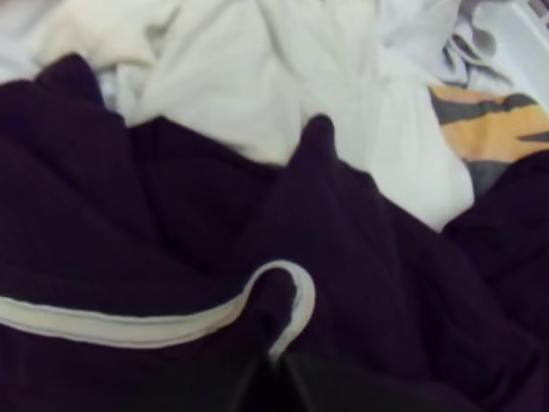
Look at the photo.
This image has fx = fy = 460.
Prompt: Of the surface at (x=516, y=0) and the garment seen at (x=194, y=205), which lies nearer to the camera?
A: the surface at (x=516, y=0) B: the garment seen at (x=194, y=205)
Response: B

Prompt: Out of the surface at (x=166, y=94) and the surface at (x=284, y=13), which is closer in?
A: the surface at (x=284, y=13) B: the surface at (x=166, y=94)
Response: B

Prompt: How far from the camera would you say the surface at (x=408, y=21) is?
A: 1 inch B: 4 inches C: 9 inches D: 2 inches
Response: C

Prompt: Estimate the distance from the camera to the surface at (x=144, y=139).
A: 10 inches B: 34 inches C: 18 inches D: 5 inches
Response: D

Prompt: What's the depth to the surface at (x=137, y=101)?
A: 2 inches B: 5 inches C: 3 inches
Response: B

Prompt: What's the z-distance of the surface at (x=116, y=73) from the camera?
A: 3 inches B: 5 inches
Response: B

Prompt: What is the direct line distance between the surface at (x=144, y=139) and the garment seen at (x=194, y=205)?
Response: 1 inch.

